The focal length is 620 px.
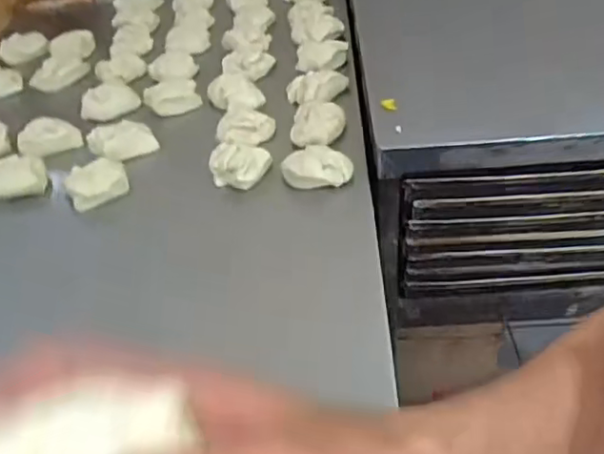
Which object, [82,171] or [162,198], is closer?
[82,171]

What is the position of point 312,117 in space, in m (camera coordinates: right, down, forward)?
(0.016, -0.177, 1.009)

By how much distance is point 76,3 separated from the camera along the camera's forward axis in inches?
57.78

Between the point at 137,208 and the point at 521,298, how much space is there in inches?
27.51

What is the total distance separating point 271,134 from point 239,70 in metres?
0.173

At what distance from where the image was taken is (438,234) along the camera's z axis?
1.006m

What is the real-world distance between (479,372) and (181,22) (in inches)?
41.21

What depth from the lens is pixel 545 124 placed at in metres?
1.791

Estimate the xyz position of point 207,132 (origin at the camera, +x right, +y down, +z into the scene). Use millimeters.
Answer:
(-167, -167, 1091)

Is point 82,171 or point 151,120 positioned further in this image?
point 151,120

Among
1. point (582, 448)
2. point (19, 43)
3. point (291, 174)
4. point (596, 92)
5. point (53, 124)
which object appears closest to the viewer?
point (582, 448)

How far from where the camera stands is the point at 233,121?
40.35 inches

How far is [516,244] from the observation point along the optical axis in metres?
1.015

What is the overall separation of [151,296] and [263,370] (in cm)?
25.8

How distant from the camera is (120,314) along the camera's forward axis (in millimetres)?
1125

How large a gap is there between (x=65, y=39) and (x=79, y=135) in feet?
1.103

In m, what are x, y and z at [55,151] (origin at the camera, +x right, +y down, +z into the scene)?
(-0.413, -0.127, 1.041)

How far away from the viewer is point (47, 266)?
3.497ft

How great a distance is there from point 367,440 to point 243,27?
3.811 feet

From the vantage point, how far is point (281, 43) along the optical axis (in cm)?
126.3

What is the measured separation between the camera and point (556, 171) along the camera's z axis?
92.3 cm

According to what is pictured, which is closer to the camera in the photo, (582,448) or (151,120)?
(582,448)

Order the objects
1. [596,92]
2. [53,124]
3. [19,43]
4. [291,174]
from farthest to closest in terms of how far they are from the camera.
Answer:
[596,92]
[19,43]
[53,124]
[291,174]
